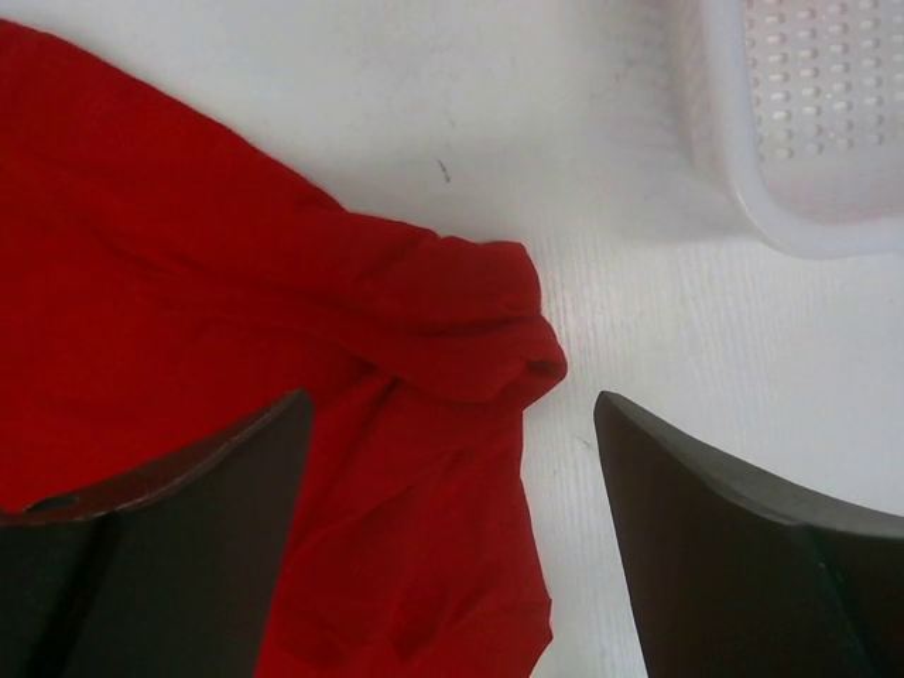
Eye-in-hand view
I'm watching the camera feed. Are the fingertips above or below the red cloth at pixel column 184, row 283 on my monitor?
In the photo, the fingertips are below the red cloth at pixel column 184, row 283.
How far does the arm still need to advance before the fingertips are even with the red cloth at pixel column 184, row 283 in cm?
13.0 cm in the pointing direction.
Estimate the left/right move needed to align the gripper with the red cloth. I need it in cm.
14.2 cm left.
